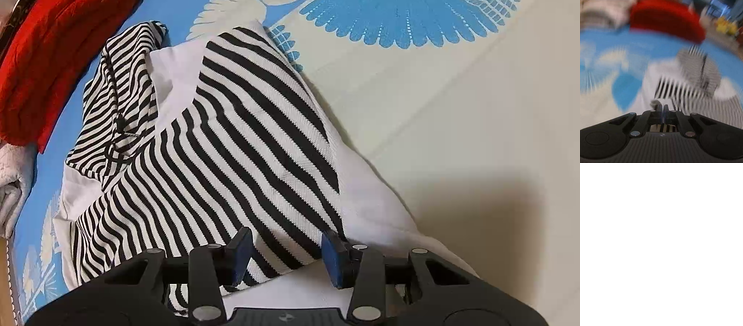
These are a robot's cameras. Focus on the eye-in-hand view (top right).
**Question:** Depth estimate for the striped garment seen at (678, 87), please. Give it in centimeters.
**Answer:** From where the picture was taken, the striped garment seen at (678, 87) is about 31.3 cm away.

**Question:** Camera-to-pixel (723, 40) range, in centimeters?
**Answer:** The camera is separated from pixel (723, 40) by 98.0 cm.

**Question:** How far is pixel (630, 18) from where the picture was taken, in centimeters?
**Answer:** From the lens, pixel (630, 18) is about 54.0 cm away.

